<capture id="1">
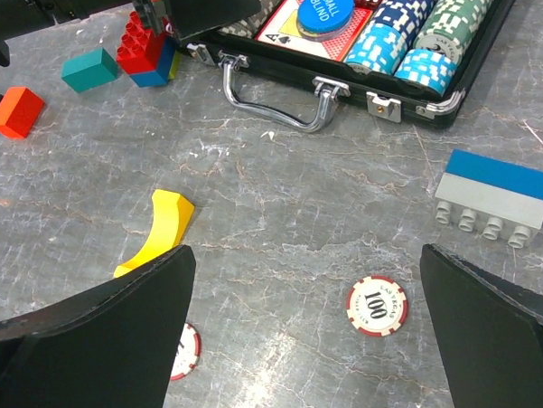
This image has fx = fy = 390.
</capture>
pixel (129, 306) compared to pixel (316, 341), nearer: pixel (129, 306)
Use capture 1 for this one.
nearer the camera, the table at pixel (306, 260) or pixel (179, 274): pixel (179, 274)
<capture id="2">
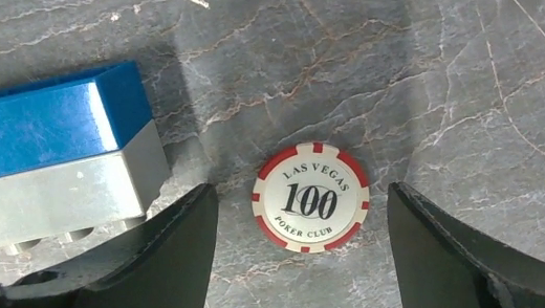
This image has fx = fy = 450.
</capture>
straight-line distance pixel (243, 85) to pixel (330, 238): 61 mm
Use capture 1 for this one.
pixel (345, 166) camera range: 309 mm
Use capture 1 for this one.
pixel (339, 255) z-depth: 279 mm
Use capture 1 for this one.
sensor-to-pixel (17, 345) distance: 64 mm
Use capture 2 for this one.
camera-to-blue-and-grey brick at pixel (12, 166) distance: 119 mm
